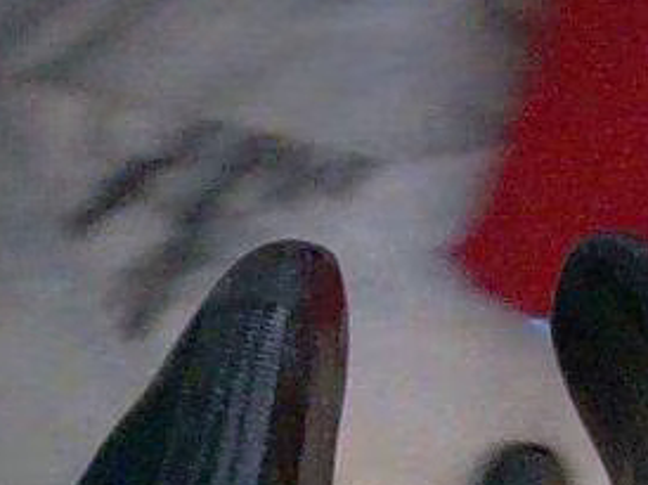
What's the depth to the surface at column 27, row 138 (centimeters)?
Roughly 68.0 centimeters from the viewpoint.
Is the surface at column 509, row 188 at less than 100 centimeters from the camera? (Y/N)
Y.
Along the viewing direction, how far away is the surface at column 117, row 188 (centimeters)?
66.6 centimeters.
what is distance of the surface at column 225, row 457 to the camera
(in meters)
Around 0.064 meters.
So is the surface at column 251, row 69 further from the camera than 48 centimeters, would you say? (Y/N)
Y.
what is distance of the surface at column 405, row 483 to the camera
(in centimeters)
Its depth is about 63.5 centimeters.
